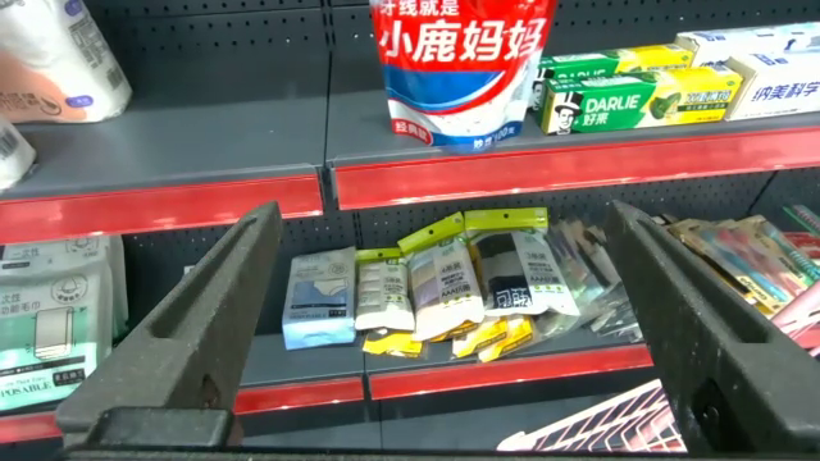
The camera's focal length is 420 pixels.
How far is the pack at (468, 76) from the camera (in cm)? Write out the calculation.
Real span ≈ 12.5 cm
Edge pixels: (383, 76), (534, 76)
Apparent span = 534 − 383 = 151 px
Depth = focal length × real span / apparent span = 420 × 12.5 / 151 = 34.8 cm
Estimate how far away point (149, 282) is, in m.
0.81
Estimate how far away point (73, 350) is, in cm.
65.8
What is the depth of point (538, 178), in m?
0.39
